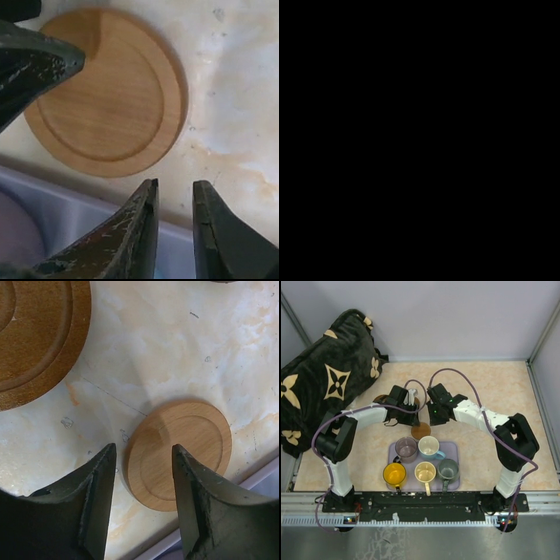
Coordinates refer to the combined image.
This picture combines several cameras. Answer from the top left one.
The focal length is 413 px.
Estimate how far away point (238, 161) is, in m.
0.215
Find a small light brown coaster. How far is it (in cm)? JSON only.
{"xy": [113, 96], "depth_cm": 21.0}
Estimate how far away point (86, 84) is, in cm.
21.0
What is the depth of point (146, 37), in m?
0.195
